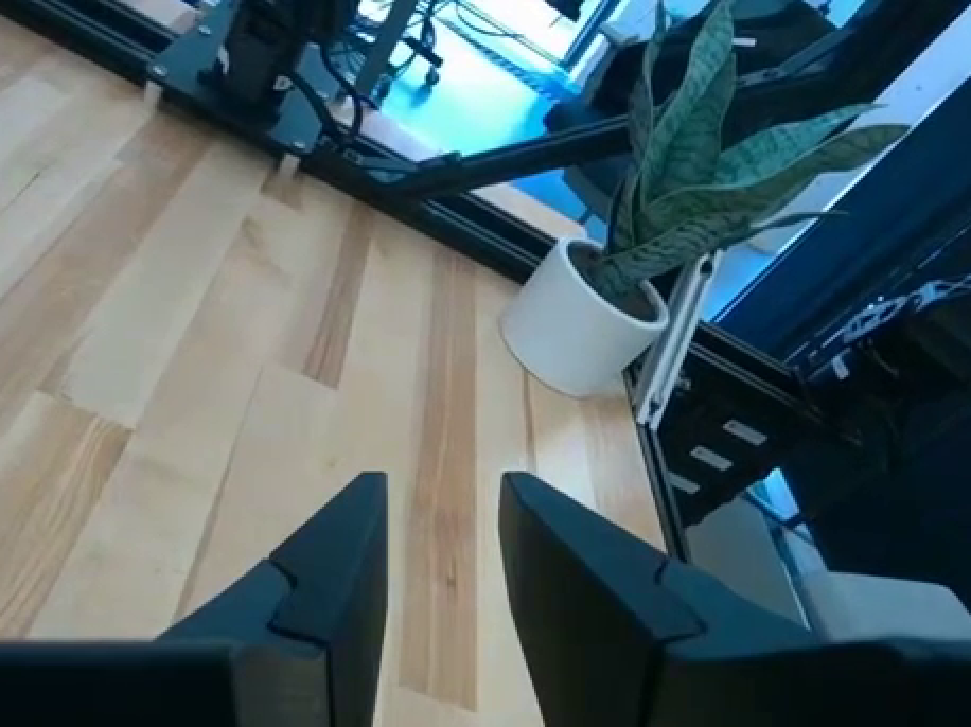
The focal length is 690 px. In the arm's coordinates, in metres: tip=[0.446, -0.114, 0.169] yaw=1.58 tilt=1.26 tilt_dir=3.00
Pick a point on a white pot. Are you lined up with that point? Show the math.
White pot: pixel (584, 318)
Going straight down, the gripper lands: below the image
Offset right in the image ≈ 0.183 m
Offset up in the image ≈ 0.310 m
Image right, in the arm's axes = (cos(yaw), sin(yaw)) = (cos(1.58), sin(1.58)) = (-0.009, 1.000)
Image up, in the arm's axes = (-sin(yaw), cos(yaw)) = (-1.000, -0.009)
Move = offset right × image right + offset up × image up = 0.183 × (-0.009, 1.000) + 0.310 × (-1.000, -0.009) = (-0.312, 0.180) m
Goal = tip + move = (0.446, -0.114) + (-0.312, 0.180) = (0.134, 0.066) m
Distance to move = √((-0.312)² + 0.180²) = 0.360 m
Lined up (within 0.02 m)? 0.360 ≥ 0.02, so no
